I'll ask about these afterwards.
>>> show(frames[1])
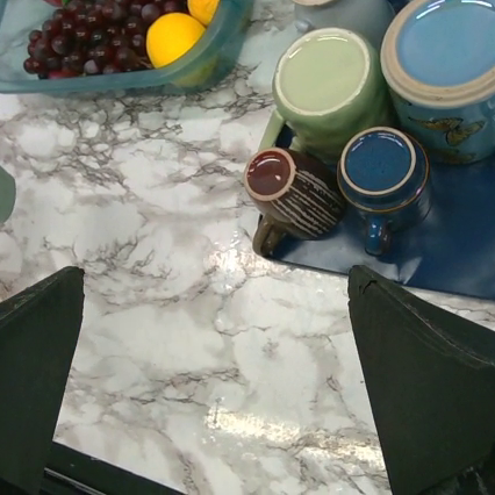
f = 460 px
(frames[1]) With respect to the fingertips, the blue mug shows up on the right side of the frame.
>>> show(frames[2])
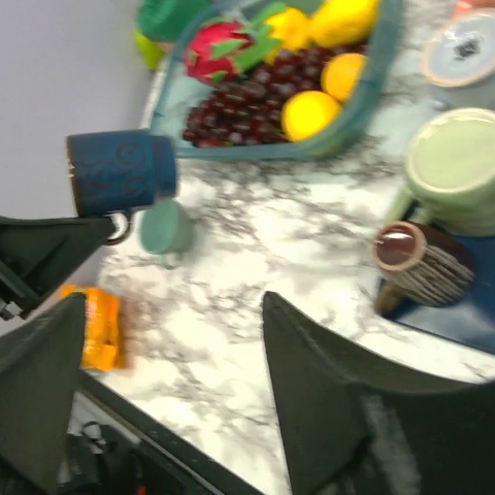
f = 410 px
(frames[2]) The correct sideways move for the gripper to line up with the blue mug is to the left.
